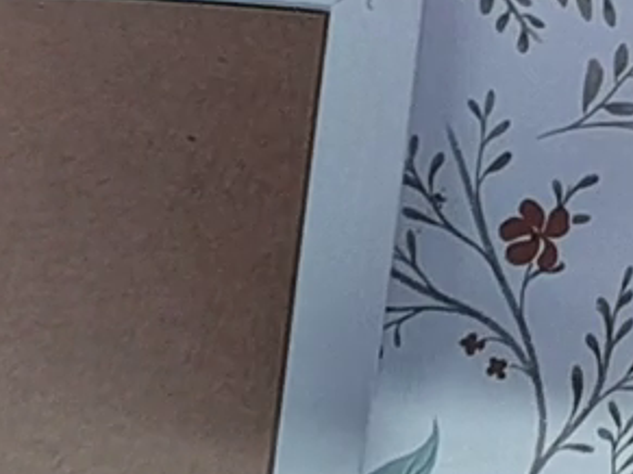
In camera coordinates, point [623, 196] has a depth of 5 inches.
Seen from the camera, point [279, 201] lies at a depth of 5 inches.
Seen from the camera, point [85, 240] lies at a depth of 5 inches.
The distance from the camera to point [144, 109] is 5 inches.
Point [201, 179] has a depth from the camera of 5 inches.
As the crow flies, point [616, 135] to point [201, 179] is 3 inches.
